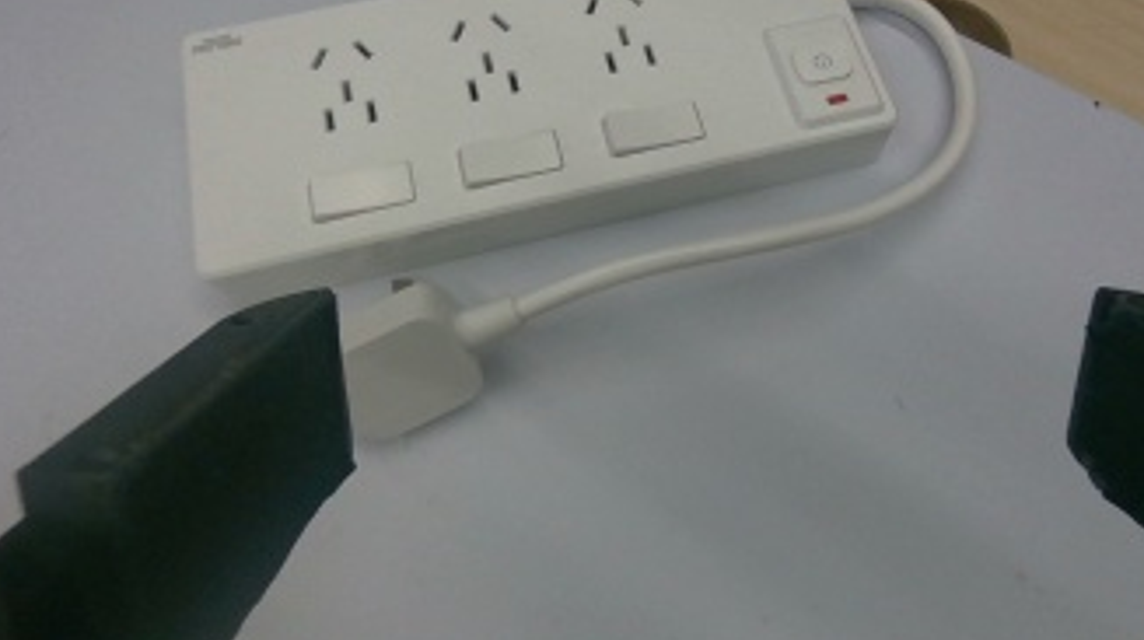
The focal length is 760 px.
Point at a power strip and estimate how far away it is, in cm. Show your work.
Position in the image: (544, 96)
Edge pixels: (189, 175), (862, 40)
Span in the image = sqrt((862 - 189)^2 + (175 - 40)^2) = 686 px
True span: about 21.0 cm
Distance = focal length * true span / span in the image = 760 * 21.0 / 686 = 23.3 cm
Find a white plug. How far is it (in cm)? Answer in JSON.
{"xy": [414, 361], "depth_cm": 19.9}
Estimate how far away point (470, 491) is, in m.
0.21
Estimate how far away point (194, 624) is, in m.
0.07
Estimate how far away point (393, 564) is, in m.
0.20
